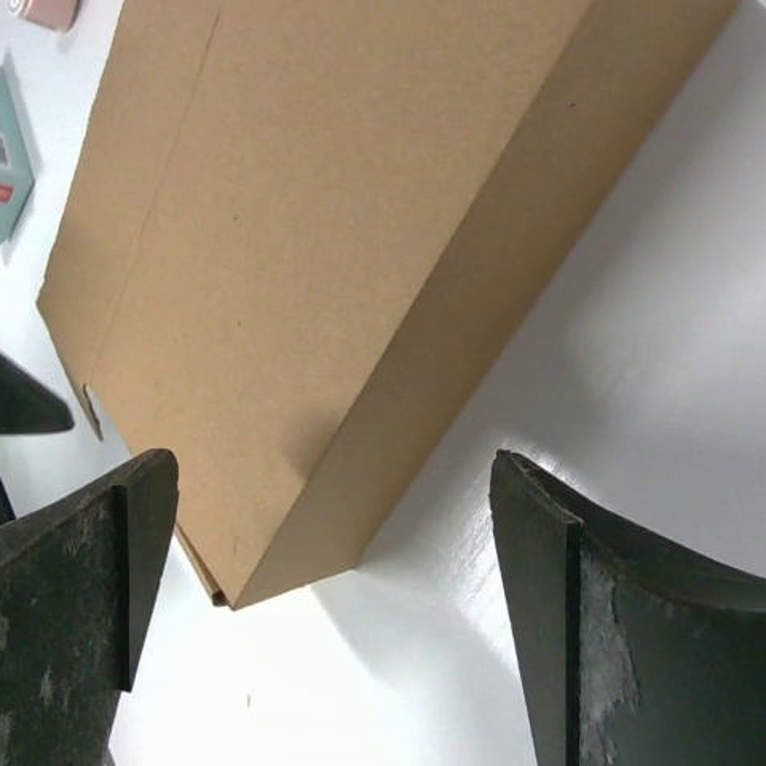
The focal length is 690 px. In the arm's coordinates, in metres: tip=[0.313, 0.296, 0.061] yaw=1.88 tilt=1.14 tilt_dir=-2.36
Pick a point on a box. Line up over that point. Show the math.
Box: at (358, 155)
Where the gripper would land: (477, 459)
Offset right in the image ≈ 0.008 m (as if seen from straight overhead; perspective puts the point's pixel left of the landing spot)
Offset up in the image ≈ 0.067 m
Image right, in the arm's axes = (cos(yaw), sin(yaw)) = (cos(1.88), sin(1.88)) = (-0.304, 0.953)
Image up, in the arm's axes = (-sin(yaw), cos(yaw)) = (-0.953, -0.304)
Move = offset right · image right + offset up · image up = 0.008 · (-0.304, 0.953) + 0.067 · (-0.953, -0.304) = (-0.066, -0.013) m
Target = tip + move = (0.313, 0.296) + (-0.066, -0.013) = (0.247, 0.283) m
Distance to move = √((-0.066)² + (-0.013)²) = 0.067 m
Lined up before moving (within 0.02 m)? 0.067 ≥ 0.02, so no
